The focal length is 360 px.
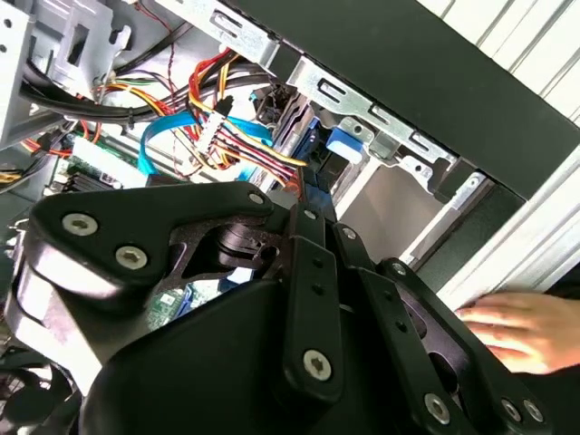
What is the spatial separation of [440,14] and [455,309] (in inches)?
12.24

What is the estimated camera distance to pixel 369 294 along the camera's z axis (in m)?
0.094

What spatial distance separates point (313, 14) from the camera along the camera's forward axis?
129 mm

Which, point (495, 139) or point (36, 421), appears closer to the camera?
point (495, 139)

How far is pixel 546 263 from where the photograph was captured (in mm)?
393

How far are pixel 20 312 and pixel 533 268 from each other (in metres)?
0.463

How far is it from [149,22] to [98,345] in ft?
0.935

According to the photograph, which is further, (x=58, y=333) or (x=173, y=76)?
(x=173, y=76)

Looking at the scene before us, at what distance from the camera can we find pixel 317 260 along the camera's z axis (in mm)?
95

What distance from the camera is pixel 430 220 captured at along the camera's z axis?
0.178 meters

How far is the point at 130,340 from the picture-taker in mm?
68

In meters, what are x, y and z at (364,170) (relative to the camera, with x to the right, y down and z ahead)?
(0.037, -0.022, 0.176)

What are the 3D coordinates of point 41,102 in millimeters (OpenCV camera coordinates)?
(-142, -65, 203)

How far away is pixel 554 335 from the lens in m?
0.368

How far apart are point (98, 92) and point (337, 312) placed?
0.800ft

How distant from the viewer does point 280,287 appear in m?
0.090

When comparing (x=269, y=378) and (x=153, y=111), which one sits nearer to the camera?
(x=269, y=378)
